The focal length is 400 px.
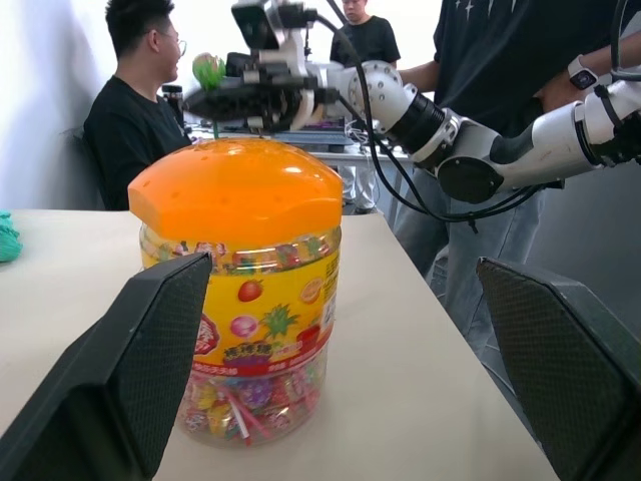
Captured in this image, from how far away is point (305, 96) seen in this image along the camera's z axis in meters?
0.38

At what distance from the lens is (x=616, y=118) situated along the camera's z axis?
33.2 centimetres

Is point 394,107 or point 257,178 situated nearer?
point 257,178

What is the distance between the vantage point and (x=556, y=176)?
15.35 inches

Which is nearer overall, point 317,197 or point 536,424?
point 536,424

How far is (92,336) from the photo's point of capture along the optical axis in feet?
0.20

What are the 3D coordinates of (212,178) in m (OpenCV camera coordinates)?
(-0.057, -0.033, 0.207)

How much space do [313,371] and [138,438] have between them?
0.22m

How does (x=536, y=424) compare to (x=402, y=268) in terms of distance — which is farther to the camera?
(x=402, y=268)

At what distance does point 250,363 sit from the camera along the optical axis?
0.778 feet

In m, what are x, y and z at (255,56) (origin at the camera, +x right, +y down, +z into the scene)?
(-0.059, -0.170, 0.358)

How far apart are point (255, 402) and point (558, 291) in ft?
0.76

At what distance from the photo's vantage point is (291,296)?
227 mm

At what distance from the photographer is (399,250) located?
2.246 ft

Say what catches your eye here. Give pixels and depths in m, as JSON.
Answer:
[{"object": "seated person", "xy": [140, 111], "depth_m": 1.011}, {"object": "standing person", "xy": [500, 61], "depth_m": 0.826}]

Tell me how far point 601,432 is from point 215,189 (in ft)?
0.59

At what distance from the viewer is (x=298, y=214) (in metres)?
0.21

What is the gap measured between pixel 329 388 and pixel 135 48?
3.457 feet
